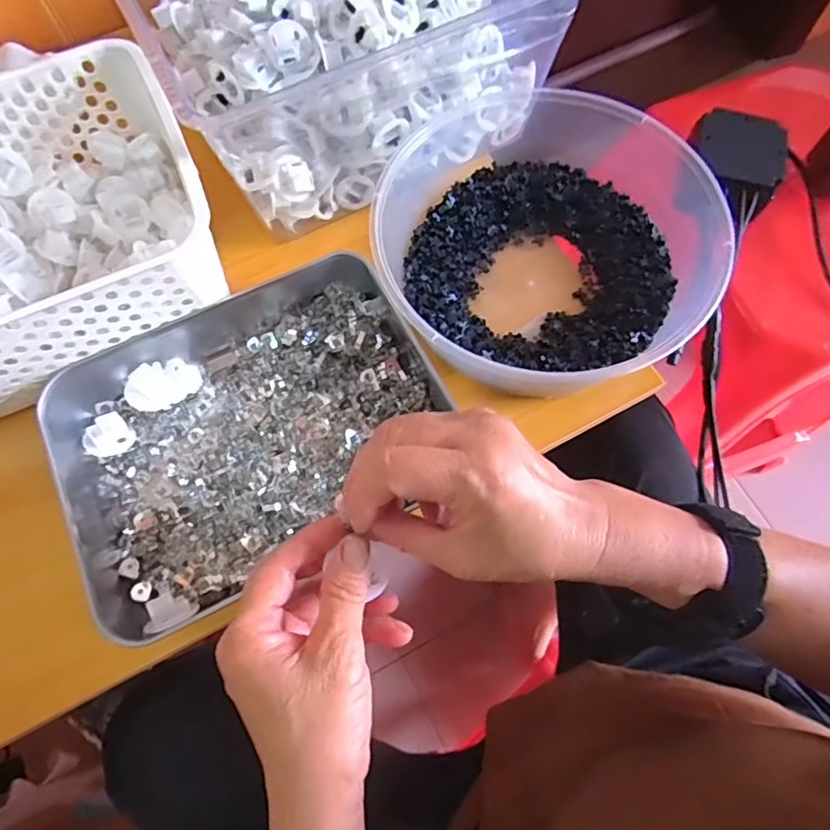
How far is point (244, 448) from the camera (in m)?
0.372
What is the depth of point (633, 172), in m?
0.382
